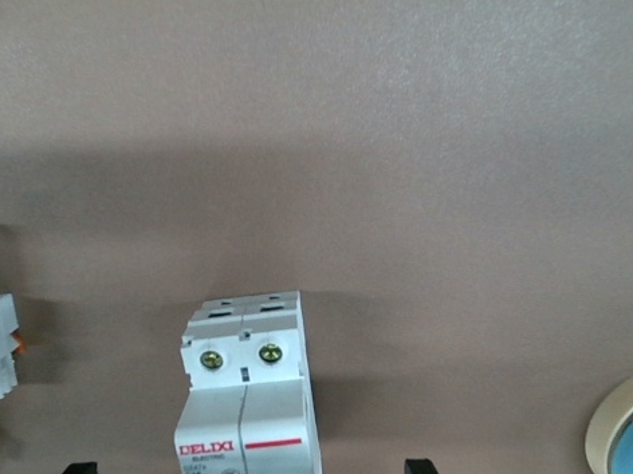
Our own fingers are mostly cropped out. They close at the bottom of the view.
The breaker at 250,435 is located 3.3 centimetres from the end effector's fingertips.
